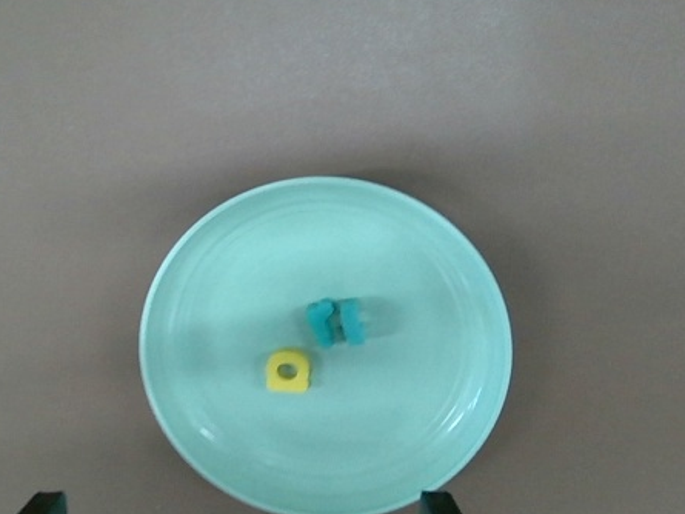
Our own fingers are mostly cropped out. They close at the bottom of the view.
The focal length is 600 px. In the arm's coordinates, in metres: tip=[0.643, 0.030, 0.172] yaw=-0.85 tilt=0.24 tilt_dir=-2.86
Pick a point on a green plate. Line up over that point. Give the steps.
Green plate: pixel (234, 257)
Going straight down, the gripper lands at: (297, 294)
Gap right in the picture ≈ -0.035 m
Gap up in the picture ≈ 0.021 m
Picture right, in the arm's axes = (cos(yaw), sin(yaw)) = (cos(-0.85), sin(-0.85)) = (0.660, -0.751)
Picture up, in the arm's axes = (-sin(yaw), cos(yaw)) = (0.751, 0.660)
Move = gap right × picture right + gap up × picture up = -0.035 × (0.660, -0.751) + 0.021 × (0.751, 0.660) = (-0.007, 0.040) m
Goal = tip + move = (0.643, 0.030) + (-0.007, 0.040) = (0.636, 0.070) m
Length of the move = √((-0.007)² + 0.040²) = 0.041 m
Lined up already (within 0.02 m)? 0.041 ≥ 0.02, so no
